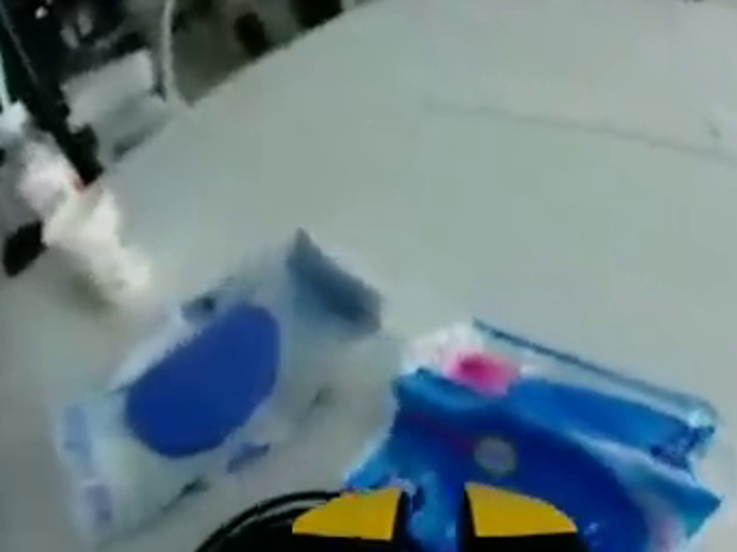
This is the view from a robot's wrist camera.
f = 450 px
Locate a packet and estimate the distance from the camera (inches). Not visible? Then just say 'None'. Answer: (x=207, y=389), 9.0 inches
Could you estimate how far the point at (x=576, y=59) is from the camera? Measure in inches. Digits only. Answer: 16.8
